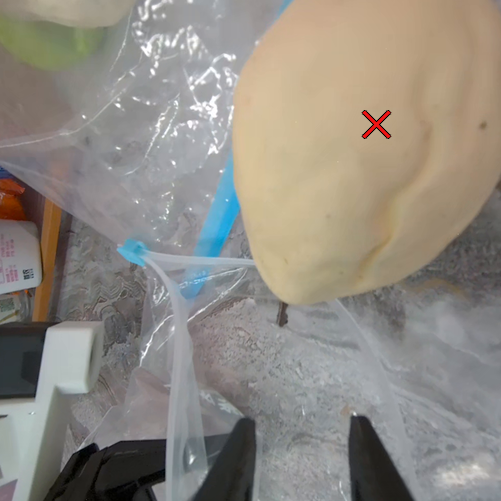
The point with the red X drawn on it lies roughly 3 inches from the fingertips.
